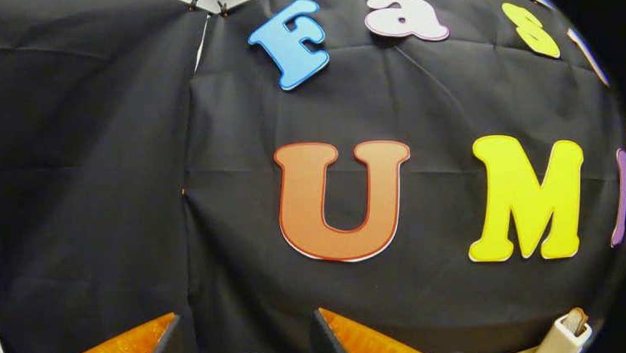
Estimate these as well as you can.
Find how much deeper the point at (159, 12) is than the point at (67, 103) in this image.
204 mm.
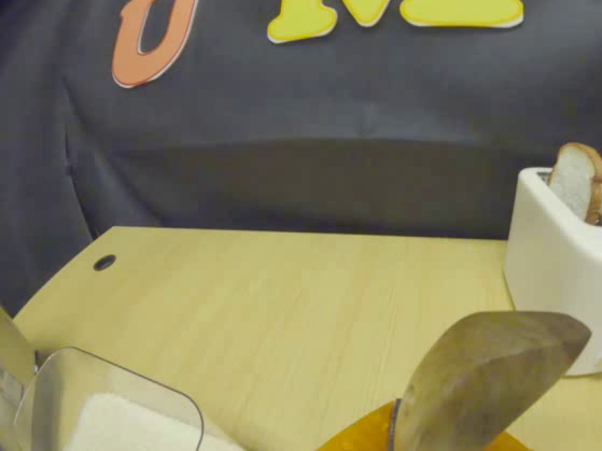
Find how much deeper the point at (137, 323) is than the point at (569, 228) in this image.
222 mm.
